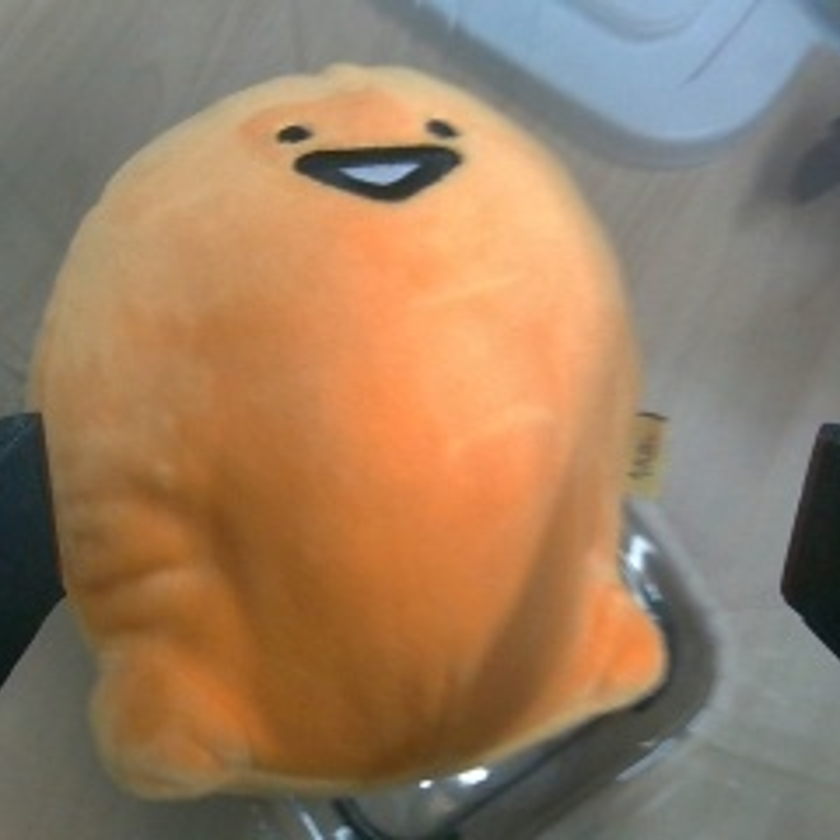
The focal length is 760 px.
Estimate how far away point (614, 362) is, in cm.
13.7
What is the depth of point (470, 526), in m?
0.12
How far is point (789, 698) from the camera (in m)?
0.21
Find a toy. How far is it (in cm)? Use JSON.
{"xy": [344, 435], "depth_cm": 11.4}
